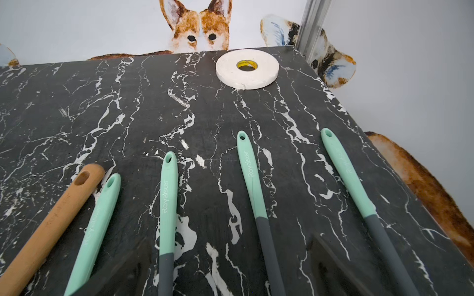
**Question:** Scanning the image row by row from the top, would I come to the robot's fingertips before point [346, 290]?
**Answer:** Yes.

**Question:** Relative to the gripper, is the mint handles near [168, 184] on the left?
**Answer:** Yes.

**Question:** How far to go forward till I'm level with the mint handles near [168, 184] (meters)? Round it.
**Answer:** 0.08 meters.

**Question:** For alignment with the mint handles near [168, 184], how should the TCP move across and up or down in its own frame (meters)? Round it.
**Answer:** Left by 0.07 meters; down by 0.02 meters.

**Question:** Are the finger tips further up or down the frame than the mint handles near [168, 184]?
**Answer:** Down.

